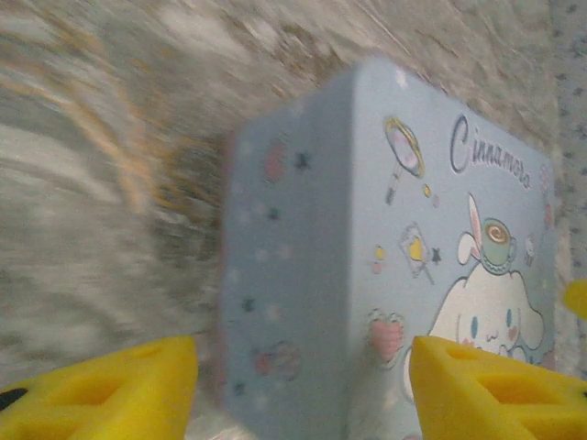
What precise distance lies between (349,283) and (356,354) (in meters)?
0.02

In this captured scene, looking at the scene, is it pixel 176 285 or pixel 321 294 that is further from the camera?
pixel 176 285

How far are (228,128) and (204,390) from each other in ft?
0.36

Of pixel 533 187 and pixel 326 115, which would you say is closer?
pixel 326 115

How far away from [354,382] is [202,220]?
0.284ft

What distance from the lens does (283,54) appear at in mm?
175

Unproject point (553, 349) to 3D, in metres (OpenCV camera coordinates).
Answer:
(0.142, 0.072, 0.197)

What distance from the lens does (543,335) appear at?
187 millimetres

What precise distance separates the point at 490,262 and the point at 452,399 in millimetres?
91

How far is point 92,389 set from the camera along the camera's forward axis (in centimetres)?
7.2

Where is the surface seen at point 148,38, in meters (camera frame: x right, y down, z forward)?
(-0.056, -0.068, 0.133)

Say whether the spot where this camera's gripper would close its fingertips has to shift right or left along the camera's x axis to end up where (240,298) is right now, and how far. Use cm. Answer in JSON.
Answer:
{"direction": "left", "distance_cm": 2.2}

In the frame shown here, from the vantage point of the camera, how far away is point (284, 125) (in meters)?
0.12

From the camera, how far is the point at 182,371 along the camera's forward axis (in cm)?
8.4

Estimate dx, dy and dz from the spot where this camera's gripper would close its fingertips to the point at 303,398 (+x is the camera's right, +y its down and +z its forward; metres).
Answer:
(0.000, 0.013, 0.004)

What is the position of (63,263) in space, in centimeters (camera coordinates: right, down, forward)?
(-7.5, 1.4, 11.4)

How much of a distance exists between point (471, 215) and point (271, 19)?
127 millimetres

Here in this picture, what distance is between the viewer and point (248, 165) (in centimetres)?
13.6

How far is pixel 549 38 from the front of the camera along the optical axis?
0.47 meters

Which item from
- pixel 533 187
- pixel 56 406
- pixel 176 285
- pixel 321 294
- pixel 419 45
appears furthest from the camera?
pixel 419 45

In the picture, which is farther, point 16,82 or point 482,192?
point 482,192

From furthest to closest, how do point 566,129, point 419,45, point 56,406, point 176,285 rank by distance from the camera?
point 566,129 → point 419,45 → point 176,285 → point 56,406

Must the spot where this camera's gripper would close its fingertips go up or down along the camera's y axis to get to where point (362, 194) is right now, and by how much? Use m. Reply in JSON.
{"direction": "up", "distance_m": 0.042}

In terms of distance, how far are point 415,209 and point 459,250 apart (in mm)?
32

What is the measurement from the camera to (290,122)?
0.12m

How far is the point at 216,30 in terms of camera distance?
0.498 ft

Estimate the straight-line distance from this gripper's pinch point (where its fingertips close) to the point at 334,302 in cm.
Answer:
1.6
